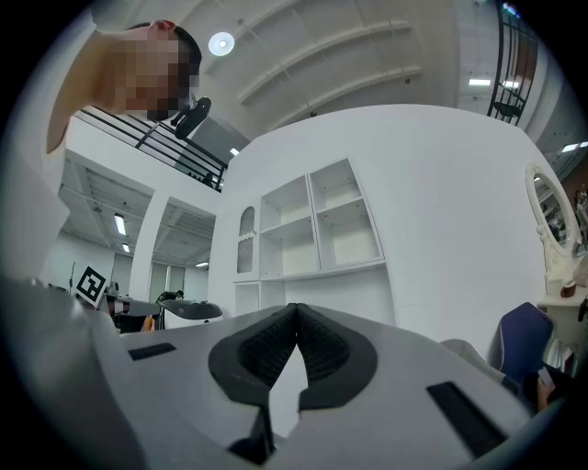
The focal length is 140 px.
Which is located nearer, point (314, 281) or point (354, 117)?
point (314, 281)

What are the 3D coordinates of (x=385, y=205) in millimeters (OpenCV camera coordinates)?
(565, -192, 778)

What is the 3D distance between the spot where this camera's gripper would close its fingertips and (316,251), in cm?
58.8

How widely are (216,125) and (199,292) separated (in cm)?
620.4

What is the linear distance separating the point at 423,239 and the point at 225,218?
83.55 inches

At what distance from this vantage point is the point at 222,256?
1597mm

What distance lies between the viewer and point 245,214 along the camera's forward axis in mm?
1106

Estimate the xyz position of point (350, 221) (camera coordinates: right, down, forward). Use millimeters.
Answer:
(352, -89, 856)

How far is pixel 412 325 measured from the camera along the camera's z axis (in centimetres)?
51.2

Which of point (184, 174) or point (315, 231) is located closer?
point (315, 231)

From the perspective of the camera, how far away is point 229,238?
64.01 inches

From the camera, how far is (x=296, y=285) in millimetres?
966

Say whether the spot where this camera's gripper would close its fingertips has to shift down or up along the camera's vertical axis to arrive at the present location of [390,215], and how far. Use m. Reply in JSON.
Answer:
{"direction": "up", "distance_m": 0.176}

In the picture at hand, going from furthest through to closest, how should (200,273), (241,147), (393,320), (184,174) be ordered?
(200,273) → (241,147) → (184,174) → (393,320)

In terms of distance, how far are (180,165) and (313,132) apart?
2.444 meters

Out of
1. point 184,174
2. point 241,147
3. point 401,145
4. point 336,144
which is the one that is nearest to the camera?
point 401,145

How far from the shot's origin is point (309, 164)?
1.250 m

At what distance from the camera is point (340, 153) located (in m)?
1.091

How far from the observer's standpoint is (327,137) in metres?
1.254

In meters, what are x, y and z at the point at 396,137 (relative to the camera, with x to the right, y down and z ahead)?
(0.824, -0.807, 0.845)

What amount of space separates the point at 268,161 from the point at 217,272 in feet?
5.223

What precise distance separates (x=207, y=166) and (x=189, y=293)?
5.559 meters

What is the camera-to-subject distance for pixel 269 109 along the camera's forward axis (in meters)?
3.696

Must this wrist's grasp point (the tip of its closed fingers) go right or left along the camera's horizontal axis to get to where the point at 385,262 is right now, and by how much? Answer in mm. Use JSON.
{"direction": "right", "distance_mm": 373}

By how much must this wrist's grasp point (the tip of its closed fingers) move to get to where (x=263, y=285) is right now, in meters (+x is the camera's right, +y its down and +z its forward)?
(-0.199, 0.261, 0.728)

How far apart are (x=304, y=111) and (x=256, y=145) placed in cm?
330.1
